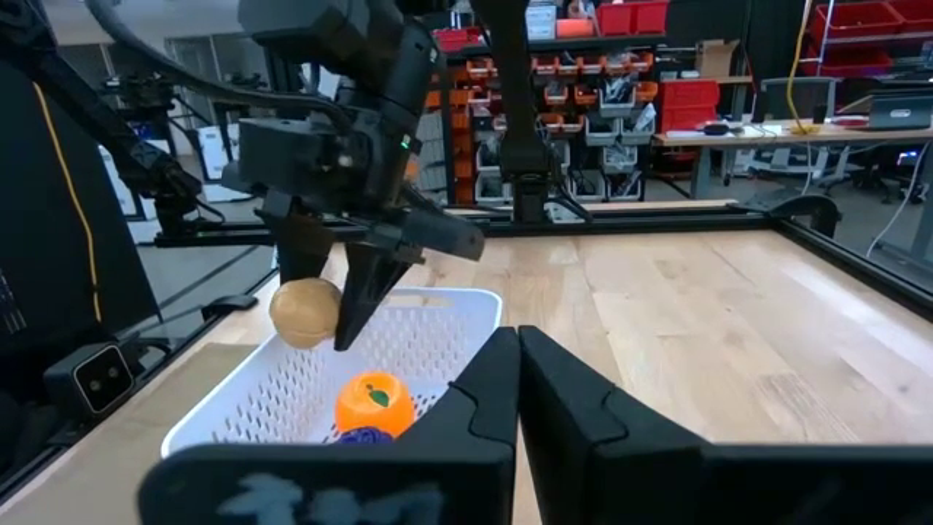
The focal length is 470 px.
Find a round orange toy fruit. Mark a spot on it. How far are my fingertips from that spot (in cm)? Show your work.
Where the fingertips would meet: at (513, 344), depth ≈ 10.9 cm
Round orange toy fruit: at (373, 400), depth ≈ 30.2 cm
Forward = object depth - fingertip depth = 30.2 - 10.9 = 19.3 cm
Right of the fingertips ≈ -7.1 cm
Down from the fingertips ≈ 6.9 cm
Distance = √(forward² + right² + down²) = √(19.3² + (-7.1)² + 6.9²) = 21.7 cm
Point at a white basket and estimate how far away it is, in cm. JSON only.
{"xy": [270, 403], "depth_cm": 29.9}
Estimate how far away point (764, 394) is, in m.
0.35
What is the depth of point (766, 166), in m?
3.19
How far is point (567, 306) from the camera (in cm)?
50.6
